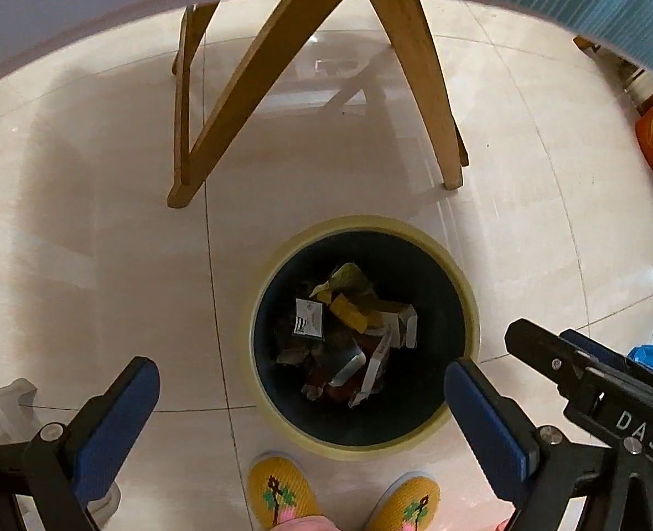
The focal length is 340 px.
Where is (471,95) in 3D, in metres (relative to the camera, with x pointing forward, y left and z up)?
(0.657, -0.337, 0.382)

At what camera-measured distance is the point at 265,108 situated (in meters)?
0.597

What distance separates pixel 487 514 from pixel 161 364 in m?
0.695

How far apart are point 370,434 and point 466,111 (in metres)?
0.659

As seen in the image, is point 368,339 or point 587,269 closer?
point 368,339

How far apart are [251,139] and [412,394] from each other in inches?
19.53

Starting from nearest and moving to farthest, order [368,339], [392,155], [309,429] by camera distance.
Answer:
1. [309,429]
2. [368,339]
3. [392,155]

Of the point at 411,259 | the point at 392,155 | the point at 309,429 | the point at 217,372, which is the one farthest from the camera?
the point at 392,155

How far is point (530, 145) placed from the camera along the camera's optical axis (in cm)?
65.3

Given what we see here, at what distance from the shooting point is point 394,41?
0.742 feet

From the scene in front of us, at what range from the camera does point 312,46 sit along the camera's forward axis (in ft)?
2.094

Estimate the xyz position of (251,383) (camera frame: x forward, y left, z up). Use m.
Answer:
(0.290, 0.066, -0.107)

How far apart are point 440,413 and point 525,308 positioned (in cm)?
40.2

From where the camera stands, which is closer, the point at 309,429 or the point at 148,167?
the point at 309,429

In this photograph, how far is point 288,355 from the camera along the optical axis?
42.2 cm

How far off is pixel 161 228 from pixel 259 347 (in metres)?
0.340

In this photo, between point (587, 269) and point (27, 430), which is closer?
point (27, 430)

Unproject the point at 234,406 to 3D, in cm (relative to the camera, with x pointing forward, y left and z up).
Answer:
(50.4, 14.6, -22.9)

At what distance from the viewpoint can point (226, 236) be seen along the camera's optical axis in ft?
1.798

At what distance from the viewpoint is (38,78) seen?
57.0cm

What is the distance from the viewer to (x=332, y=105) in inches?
24.11

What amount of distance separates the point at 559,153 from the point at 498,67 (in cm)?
26.6

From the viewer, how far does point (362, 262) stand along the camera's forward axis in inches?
16.47
